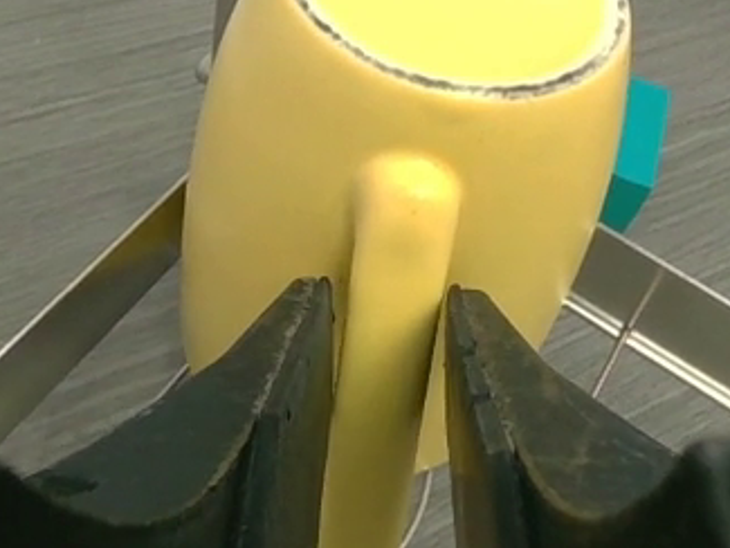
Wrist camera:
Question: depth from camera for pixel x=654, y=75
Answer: 379 millimetres

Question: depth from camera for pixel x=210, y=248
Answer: 167 millimetres

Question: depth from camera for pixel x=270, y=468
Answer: 82 millimetres

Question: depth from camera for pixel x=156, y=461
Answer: 83 millimetres

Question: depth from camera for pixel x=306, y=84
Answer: 140 millimetres

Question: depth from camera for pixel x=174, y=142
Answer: 316 millimetres

